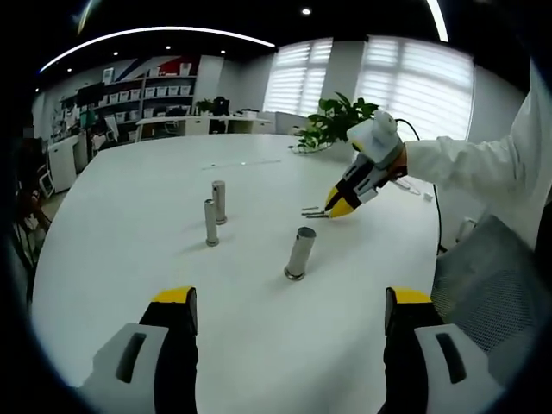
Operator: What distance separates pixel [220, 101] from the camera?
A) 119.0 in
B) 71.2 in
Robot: A)
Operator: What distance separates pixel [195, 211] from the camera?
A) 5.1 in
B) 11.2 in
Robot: B)
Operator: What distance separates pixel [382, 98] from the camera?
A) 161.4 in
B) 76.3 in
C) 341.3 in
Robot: B)
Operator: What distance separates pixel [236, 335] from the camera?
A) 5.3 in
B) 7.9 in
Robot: A)
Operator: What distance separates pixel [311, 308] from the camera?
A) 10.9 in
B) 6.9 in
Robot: B)
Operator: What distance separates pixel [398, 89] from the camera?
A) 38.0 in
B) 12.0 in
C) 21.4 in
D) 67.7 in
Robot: D)
